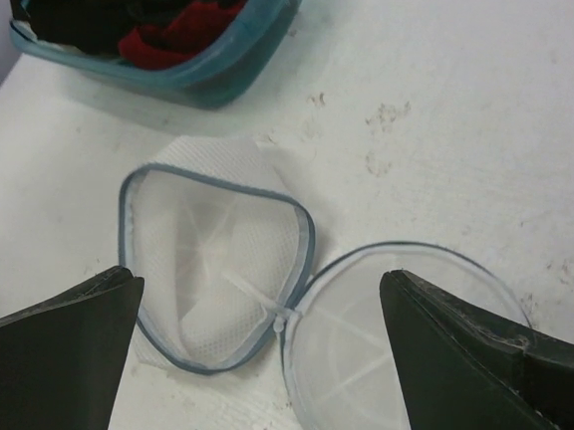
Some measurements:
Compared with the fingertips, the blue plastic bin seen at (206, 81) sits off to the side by 5 centimeters to the left.
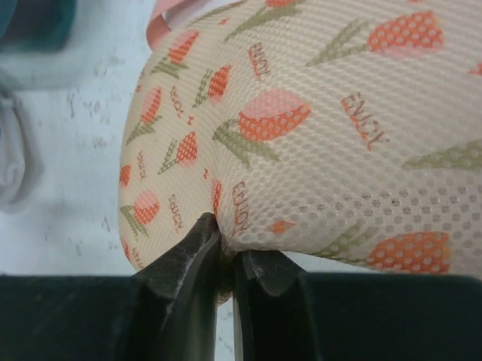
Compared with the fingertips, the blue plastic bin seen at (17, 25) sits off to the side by 17 centimeters to the left.
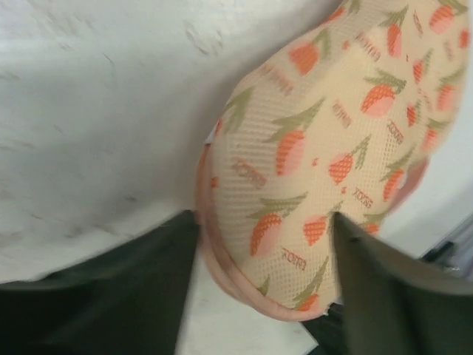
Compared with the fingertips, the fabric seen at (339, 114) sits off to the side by 4 centimeters to the right.
